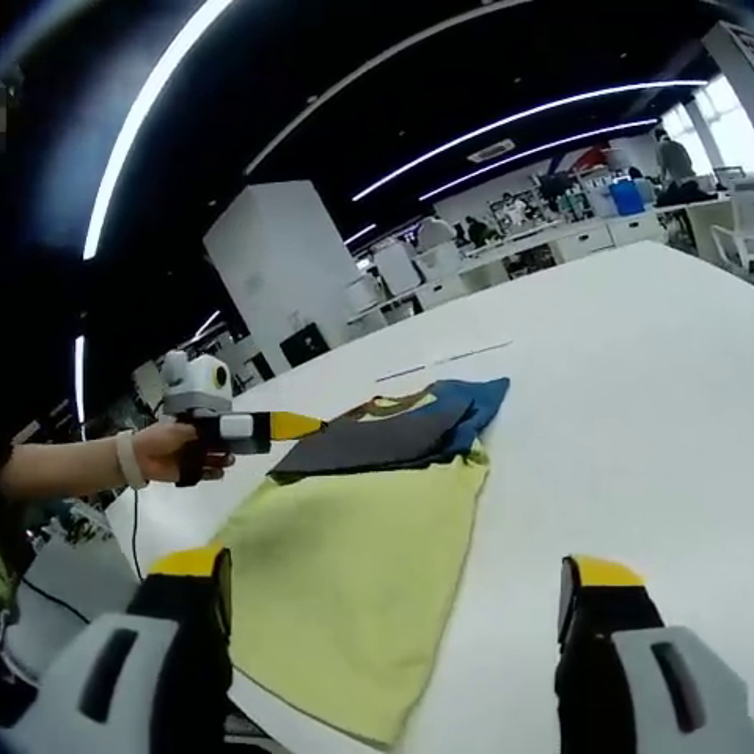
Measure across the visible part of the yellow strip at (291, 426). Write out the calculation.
Actual size: about 5.3 cm
Opposite edges: (270, 426), (324, 426)
Size in pixels = 324 - 270 = 54 px
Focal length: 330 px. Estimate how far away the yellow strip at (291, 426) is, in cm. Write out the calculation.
Depth = focal length * actual size / size in pixels = 330 * 5.3 / 54 = 32.4 cm
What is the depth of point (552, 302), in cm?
60.5
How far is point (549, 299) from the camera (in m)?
0.633
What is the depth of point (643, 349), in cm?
29.5
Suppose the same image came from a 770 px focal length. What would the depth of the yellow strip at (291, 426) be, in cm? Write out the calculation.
Depth = focal length * actual size / size in pixels = 770 * 5.3 / 54 = 75.6 cm
